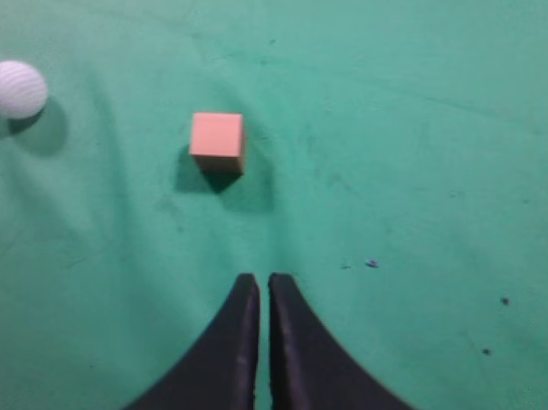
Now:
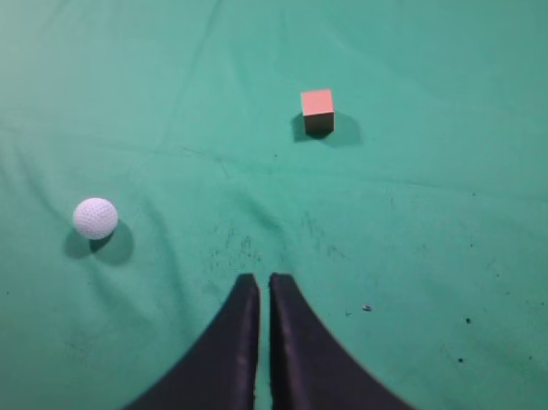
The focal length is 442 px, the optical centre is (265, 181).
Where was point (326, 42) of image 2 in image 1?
out of view
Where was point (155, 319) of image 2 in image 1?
[87, 236]
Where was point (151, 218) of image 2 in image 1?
[94, 97]
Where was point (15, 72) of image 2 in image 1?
out of view
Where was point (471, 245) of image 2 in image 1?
[528, 201]
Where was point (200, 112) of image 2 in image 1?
out of view
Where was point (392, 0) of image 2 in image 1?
out of view
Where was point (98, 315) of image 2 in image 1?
[12, 220]
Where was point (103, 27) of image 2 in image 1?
out of view
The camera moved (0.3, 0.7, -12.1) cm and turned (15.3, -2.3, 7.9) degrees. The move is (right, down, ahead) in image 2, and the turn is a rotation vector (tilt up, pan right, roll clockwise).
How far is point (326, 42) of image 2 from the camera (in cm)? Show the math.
Match in image 1: out of view, so can't triangulate
Depth ≈ 52.9 cm
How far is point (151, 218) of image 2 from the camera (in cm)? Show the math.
Match in image 1: (94, 97)
Lens distortion: small
Without the rotation = (94, 97) rotated by (-15.3, 2.3, -7.9) degrees = (114, 239)
Parallax in x = 114 − 151 = -37 px
Pixels from centre = 114 − 265 = -151 px
Depth = (focal length × move right − pixels from centre × move ahead) / parallax = (442 × 0.3 − (-151) × (-12.1)) / (-37) = (132.6 − 1827.1) / (-37) = -1694.5 / (-37) = 45.8 cm
